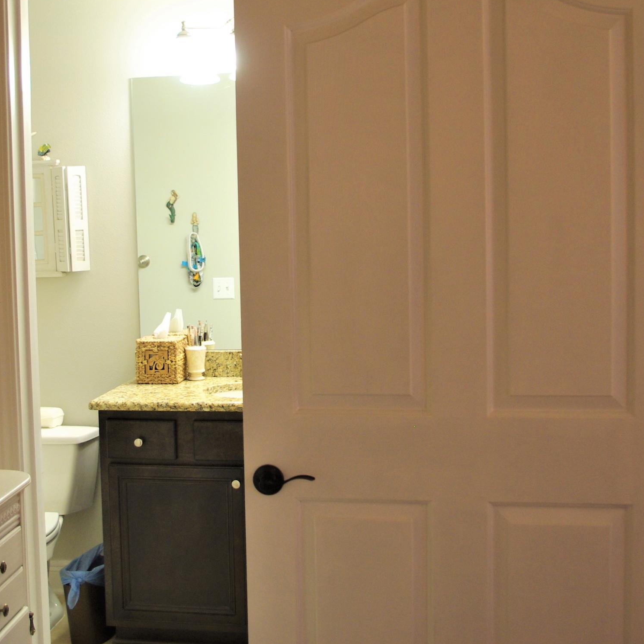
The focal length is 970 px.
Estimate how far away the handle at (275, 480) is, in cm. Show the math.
Opposite edges: (260, 466), (313, 480)
Actual size: about 11.6 cm
Size in the image = sqrt((313 - 260)^2 + (480 - 466)^2) = 55 px
Distance from the camera = focal length * actual size / size in the image = 970 * 11.6 / 55 = 204.6 cm
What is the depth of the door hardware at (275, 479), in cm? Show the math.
Opposite edges: (260, 466), (313, 480)
Actual size: about 11.6 cm
Size in the image = sqrt((313 - 260)^2 + (480 - 466)^2) = 55 px
Distance from the camera = focal length * actual size / size in the image = 970 * 11.6 / 55 = 204.6 cm
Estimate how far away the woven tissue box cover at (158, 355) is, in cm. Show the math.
Opposite edges: (135, 358), (185, 358)
Actual size: about 18.5 cm
Size in the image = 185 - 135 = 50 px
Distance from the camera = focal length * actual size / size in the image = 970 * 18.5 / 50 = 358.9 cm
